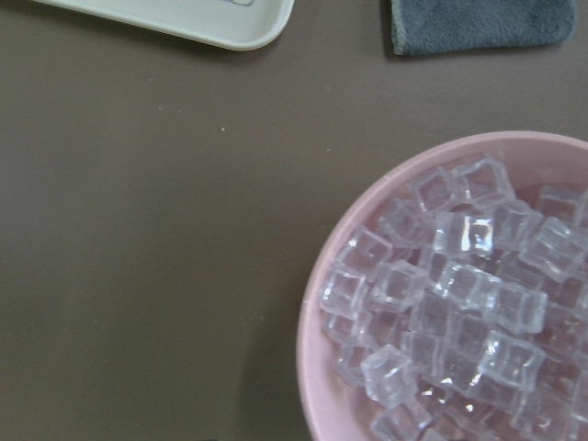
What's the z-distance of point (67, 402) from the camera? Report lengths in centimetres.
28.9
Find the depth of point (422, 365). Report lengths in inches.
9.6
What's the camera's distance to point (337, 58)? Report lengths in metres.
0.299
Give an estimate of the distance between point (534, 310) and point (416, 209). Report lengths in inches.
3.3
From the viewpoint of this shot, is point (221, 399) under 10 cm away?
no
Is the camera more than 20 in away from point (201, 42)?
no
